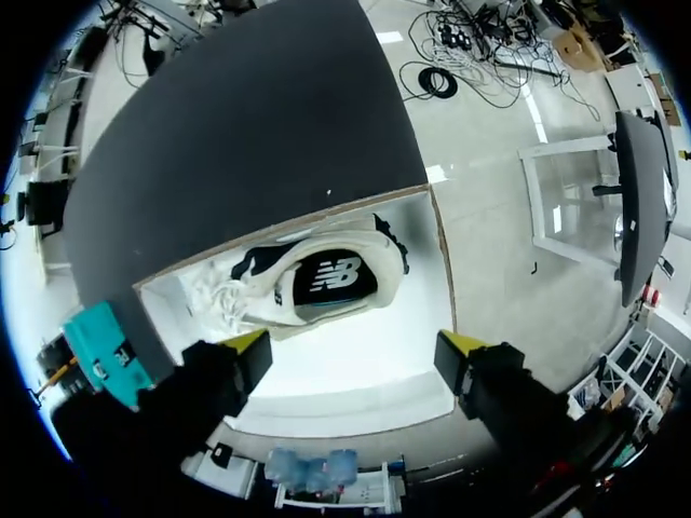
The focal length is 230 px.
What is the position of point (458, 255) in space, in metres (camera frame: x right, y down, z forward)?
(0.554, 0.004, 1.076)

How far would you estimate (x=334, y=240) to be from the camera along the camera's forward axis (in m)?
0.185

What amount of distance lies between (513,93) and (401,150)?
136.9 cm

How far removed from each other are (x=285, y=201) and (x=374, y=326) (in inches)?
8.07

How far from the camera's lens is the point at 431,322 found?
303 millimetres

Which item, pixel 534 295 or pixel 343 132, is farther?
pixel 534 295

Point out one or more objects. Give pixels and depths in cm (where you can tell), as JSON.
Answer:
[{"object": "open white cardboard shoebox", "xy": [423, 275]}, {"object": "teal cardboard box", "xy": [106, 354]}, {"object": "white lace-up sneaker", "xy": [324, 283]}, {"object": "black table mat", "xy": [248, 119], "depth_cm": 24.4}]

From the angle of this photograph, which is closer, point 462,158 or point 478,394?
point 478,394

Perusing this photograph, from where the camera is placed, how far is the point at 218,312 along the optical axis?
0.200 metres

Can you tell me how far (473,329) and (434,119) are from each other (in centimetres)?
119.6

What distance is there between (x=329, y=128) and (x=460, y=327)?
1.286 meters

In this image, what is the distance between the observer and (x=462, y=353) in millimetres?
76

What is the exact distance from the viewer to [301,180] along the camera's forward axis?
0.264 metres

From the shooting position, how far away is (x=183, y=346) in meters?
0.260

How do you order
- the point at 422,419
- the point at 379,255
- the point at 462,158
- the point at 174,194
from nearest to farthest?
the point at 379,255 < the point at 422,419 < the point at 174,194 < the point at 462,158

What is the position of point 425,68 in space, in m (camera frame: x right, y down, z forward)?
(0.389, -0.956, 0.829)

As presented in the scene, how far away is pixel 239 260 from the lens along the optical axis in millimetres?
227

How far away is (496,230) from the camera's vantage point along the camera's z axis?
103.6 cm
